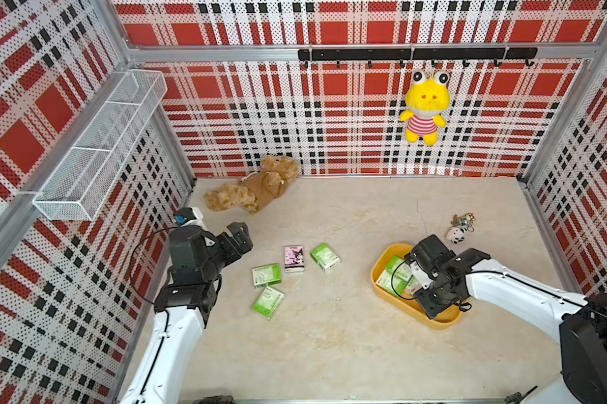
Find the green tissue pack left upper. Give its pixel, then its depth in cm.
(268, 274), 97.3 cm
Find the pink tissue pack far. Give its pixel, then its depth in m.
(294, 255), 1.013 m
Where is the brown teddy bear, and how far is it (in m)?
(275, 174), 1.069 m
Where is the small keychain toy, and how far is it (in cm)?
(455, 233), 106.9 cm
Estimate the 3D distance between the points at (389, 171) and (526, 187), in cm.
47.0
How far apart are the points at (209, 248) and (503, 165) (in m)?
1.005
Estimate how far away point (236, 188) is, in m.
1.014
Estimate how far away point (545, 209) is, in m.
1.204
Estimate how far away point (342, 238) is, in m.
1.093
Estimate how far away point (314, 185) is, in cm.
123.6
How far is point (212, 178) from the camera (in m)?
1.275
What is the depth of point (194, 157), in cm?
122.1
